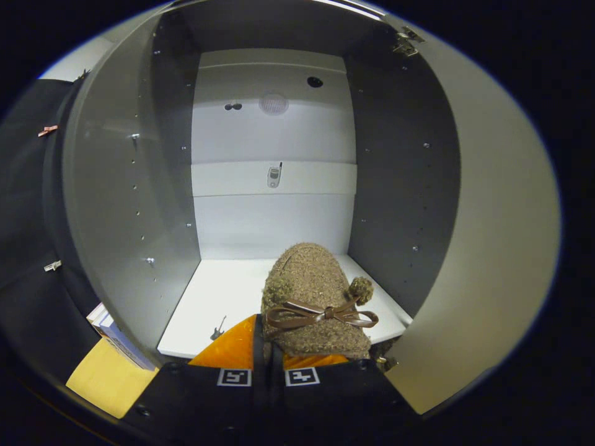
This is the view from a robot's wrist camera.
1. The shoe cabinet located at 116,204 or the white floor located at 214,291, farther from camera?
The white floor, by depth.
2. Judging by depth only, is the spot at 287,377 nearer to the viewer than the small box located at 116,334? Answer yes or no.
yes
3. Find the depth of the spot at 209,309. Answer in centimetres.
24 cm or so.
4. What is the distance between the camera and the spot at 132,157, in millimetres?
I'd say 145 mm.
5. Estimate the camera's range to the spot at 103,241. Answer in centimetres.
11 cm.
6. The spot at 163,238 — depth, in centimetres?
23 cm.
